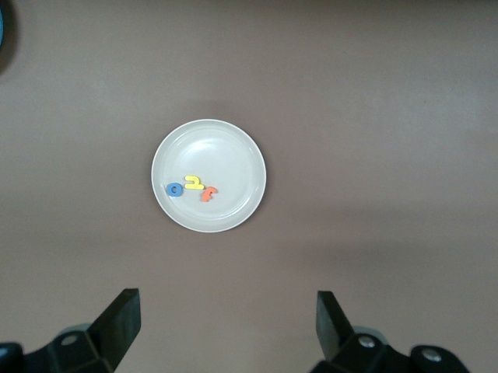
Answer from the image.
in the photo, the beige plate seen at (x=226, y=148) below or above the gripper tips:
above
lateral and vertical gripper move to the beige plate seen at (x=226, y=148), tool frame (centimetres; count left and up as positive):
(+3, +9)
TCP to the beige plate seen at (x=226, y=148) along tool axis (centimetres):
38
